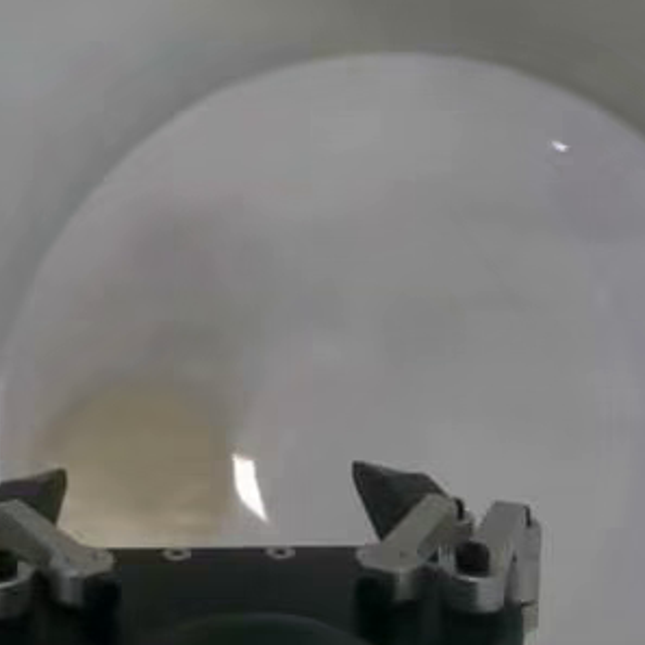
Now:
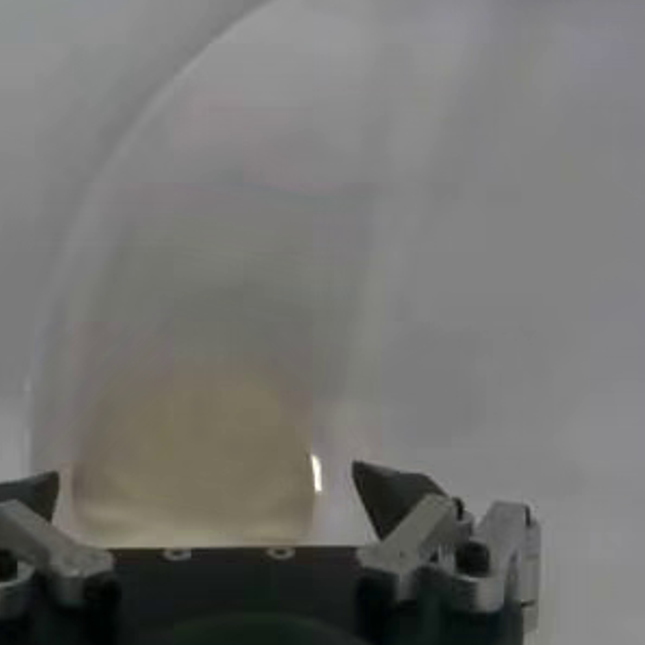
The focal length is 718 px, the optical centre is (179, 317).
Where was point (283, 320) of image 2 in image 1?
[205, 348]
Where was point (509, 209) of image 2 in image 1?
[386, 269]
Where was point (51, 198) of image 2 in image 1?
[21, 239]
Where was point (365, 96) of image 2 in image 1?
[276, 176]
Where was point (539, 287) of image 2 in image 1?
[407, 331]
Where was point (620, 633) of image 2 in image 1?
hidden
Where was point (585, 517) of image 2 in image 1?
hidden
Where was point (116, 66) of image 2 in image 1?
[79, 135]
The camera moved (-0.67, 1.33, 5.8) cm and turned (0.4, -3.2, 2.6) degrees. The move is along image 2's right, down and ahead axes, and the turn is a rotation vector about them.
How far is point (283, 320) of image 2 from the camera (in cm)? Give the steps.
Same point in image 1: (205, 348)
Lens distortion: small
Without the rotation = (205, 348) rotated by (-0.4, 3.2, -2.6) degrees = (247, 351)
Parallax in x = 247 - 283 = -36 px
Pixels from centre = 247 - 179 = 68 px
Depth = (focal length × move right - pixels from centre × move ahead) / parallax = (718 × (-0.67) - 68 × 5.8) / (-36) = (-481.06 - 394.4) / (-36) = -875.46 / (-36) = 24.3 cm
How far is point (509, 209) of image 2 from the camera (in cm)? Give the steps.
Same point in image 1: (386, 269)
Lens distortion: small
Without the rotation = (386, 269) rotated by (-0.4, 3.2, -2.6) degrees = (428, 263)
Parallax in x = 428 - 509 = -81 px
Pixels from centre = 428 - 179 = 249 px
Depth = (focal length × move right - pixels from centre × move ahead) / parallax = (718 × (-0.67) - 249 × 5.8) / (-81) = (-481.06 - 1444.2) / (-81) = -1925.26 / (-81) = 23.8 cm
